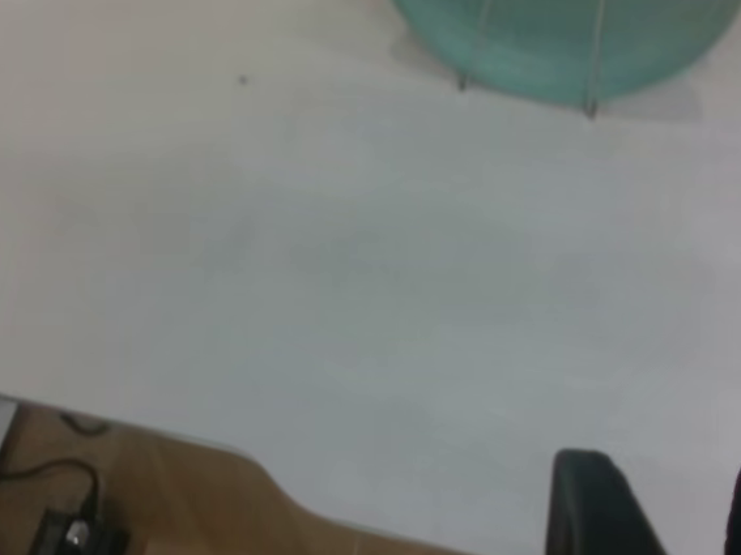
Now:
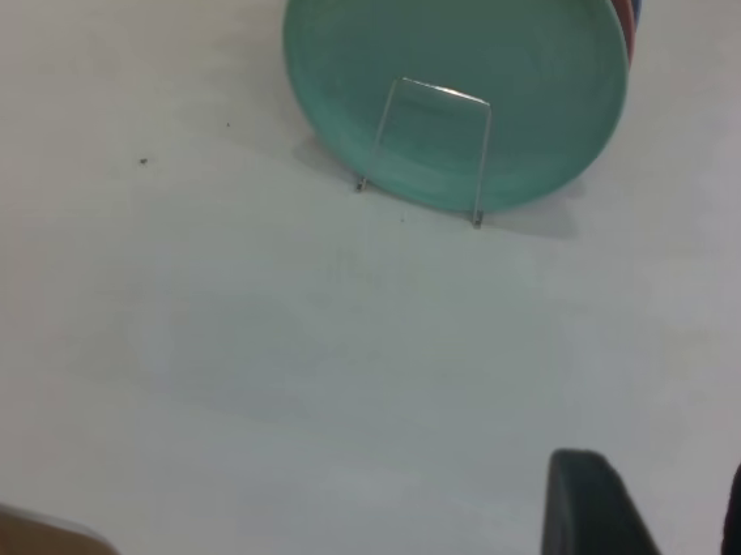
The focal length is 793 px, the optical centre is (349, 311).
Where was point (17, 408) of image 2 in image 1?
[157, 339]
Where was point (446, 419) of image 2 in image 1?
[566, 326]
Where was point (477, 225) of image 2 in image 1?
[591, 115]
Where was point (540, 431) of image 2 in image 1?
[665, 332]
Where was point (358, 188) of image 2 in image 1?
[461, 87]
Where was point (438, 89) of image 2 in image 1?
out of view
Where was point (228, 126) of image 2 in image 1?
[322, 32]
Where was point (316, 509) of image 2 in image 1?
[442, 421]
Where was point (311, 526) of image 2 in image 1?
[438, 438]
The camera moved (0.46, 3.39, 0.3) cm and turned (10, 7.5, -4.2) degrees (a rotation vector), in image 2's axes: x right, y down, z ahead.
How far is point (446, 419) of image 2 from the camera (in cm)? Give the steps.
Match in image 1: (566, 326)
Lens distortion: small
Corrected for the turn = (566, 326) rotated by (-10, -7.5, 4.2) degrees = (454, 476)
Shift in y = 476 - 419 = 57 px
Pixels from centre = 476 - 311 = 165 px
Depth = (focal length * move down - pixels from centre * move ahead) / shift = (793 * 3.39 - 165 * 0.3) / 57 = (2688.27 - 49.5) / 57 = 2638.77 / 57 = 46.3 cm
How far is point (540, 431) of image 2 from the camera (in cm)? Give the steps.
Match in image 1: (665, 332)
Lens distortion: small
Corrected for the turn = (665, 332) rotated by (-10, -7.5, 4.2) degrees = (548, 488)
Shift in y = 488 - 431 = 57 px
Pixels from centre = 488 - 311 = 177 px
Depth = (focal length * move down - pixels from centre * move ahead) / shift = (793 * 3.39 - 177 * 0.3) / 57 = (2688.27 - 53.1) / 57 = 2635.17 / 57 = 46.2 cm
